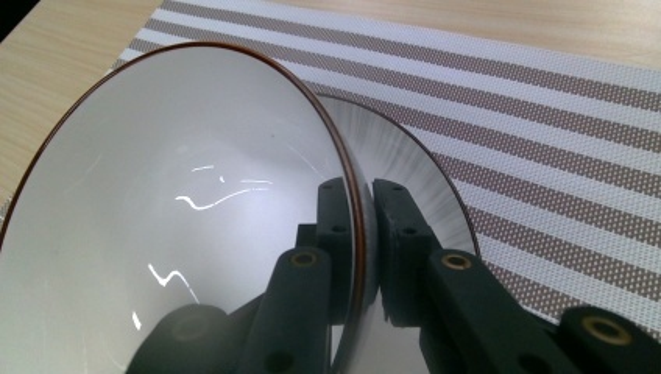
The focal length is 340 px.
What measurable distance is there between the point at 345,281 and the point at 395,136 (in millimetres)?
95

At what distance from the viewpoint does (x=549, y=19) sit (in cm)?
19.9

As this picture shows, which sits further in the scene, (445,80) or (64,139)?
(445,80)

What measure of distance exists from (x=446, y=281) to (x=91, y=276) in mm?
181

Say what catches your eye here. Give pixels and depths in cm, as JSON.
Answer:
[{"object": "bowl", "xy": [180, 234], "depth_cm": 18.6}, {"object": "small plate", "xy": [424, 179], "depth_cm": 14.8}]

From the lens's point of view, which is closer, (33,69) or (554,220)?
(554,220)

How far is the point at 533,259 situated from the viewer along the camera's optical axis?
15.2 cm

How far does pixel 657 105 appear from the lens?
16.6 cm

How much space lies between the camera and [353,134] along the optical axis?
0.172 meters

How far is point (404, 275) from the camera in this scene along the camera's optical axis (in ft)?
0.258

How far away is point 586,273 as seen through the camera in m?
0.145

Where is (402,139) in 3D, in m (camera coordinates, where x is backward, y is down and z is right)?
(-0.154, -0.021, 0.033)

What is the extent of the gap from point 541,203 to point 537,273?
1.33 inches

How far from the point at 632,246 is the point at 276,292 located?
6.43 inches

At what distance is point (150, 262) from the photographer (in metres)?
0.182

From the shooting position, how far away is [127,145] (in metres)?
0.172

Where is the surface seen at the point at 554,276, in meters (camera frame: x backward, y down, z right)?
(-0.147, 0.040, 0.098)

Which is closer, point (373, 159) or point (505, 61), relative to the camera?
point (373, 159)
